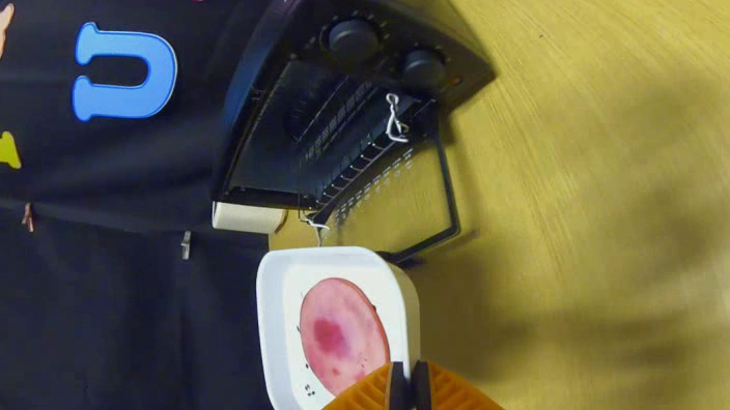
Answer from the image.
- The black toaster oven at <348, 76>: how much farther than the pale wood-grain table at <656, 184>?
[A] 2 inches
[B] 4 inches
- B
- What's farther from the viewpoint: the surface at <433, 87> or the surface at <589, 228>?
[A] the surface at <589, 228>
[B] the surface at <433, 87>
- B
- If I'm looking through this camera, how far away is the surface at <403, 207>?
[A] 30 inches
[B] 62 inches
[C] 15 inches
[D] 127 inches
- C
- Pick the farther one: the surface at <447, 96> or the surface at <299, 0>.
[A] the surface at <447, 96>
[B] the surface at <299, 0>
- A
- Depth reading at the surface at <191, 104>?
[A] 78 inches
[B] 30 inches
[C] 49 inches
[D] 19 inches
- B
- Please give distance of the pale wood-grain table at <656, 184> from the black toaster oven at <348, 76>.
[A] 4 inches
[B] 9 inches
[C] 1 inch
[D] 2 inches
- B
